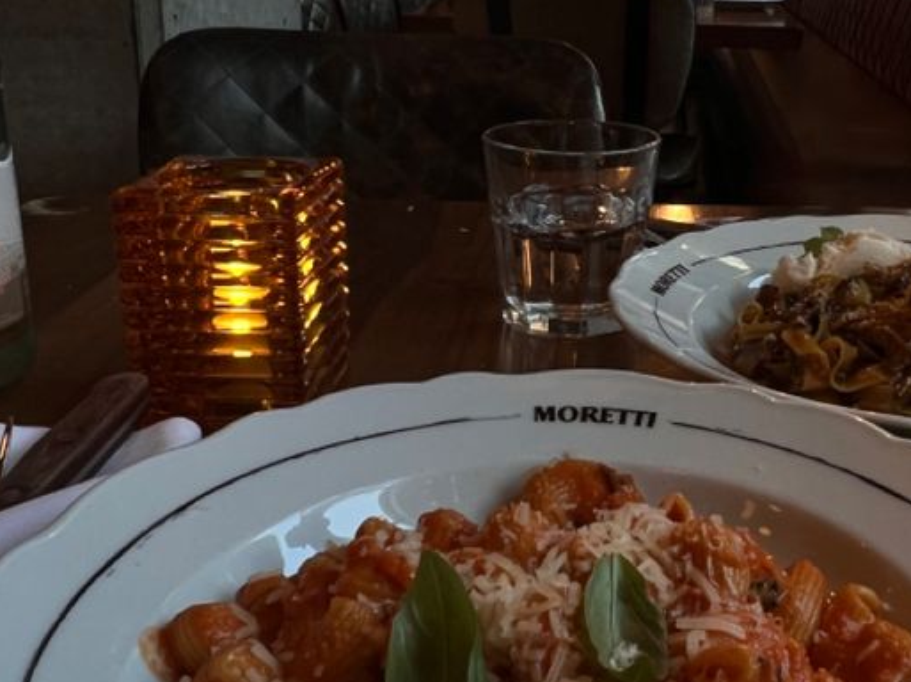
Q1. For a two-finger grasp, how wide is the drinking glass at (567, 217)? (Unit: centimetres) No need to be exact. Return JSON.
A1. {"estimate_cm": 6}

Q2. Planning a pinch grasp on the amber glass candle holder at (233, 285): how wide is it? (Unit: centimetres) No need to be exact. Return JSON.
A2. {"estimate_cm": 8}

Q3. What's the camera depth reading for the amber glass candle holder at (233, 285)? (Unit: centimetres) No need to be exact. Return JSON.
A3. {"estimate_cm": 55}

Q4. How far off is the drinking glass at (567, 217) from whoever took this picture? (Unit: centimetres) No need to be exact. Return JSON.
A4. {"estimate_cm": 66}

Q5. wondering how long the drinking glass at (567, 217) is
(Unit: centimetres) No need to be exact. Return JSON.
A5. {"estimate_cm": 9}

